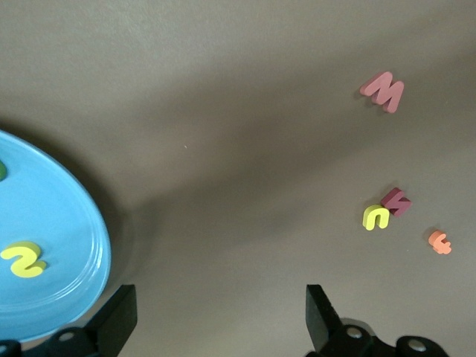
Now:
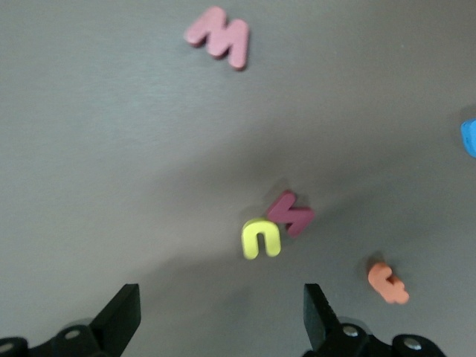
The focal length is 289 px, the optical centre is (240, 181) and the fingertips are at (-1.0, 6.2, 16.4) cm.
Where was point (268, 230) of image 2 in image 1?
[383, 213]
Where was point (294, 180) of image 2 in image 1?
[402, 181]
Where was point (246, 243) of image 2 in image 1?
[368, 220]
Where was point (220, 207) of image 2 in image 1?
[355, 198]
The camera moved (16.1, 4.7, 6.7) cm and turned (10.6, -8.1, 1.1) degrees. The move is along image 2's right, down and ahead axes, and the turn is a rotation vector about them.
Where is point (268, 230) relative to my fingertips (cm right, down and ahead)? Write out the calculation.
In image 1: (383, 213)
Lens distortion: small
With the camera's turn undone = (383, 213) rotated by (-10.6, 8.1, -1.1) degrees = (447, 271)
Shift in x = 447 - 268 = 179 px
Pixels from centre = 447 - 240 = 207 px
Depth = (focal length · move right - pixels from centre · move ahead) / shift = (289 · 16.1 - 207 · 6.7) / 179 = (4652.9 - 1386.9) / 179 = 3266 / 179 = 18.2 cm
Right of the camera = (x - centre x) · depth / focal length = (268 - 240) · 18.2 / 289 = 1.8 cm
Down from the camera = (y - centre y) · depth / focal length = (230 - 181) · 18.2 / 289 = 3.1 cm
From the fingertips = (right, down, depth) - fingertips = (1.8, 3.1, 18.2) - (-1.0, 6.2, 16.4) = (2.8, -3.1, 1.8) cm
Is that point where the fingertips would close? no
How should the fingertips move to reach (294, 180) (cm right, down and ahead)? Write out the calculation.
In image 1: (402, 181)
Lens distortion: small
With the camera's turn undone = (402, 181) rotated by (-10.6, 8.1, -1.1) degrees = (465, 234)
Shift in x = 465 - 294 = 171 px
Pixels from centre = 465 - 240 = 225 px
Depth = (focal length · move right - pixels from centre · move ahead) / shift = (289 · 16.1 - 225 · 6.7) / 171 = (4652.9 - 1507.5) / 171 = 3145.4 / 171 = 18.4 cm
Right of the camera = (x - centre x) · depth / focal length = (294 - 240) · 18.4 / 289 = 3.4 cm
Down from the camera = (y - centre y) · depth / focal length = (180 - 181) · 18.4 / 289 = -0.1 cm
From the fingertips = (right, down, depth) - fingertips = (3.4, -0.1, 18.4) - (-1.0, 6.2, 16.4) = (4.4, -6.3, 2.0) cm
Is that point where the fingertips would close? no
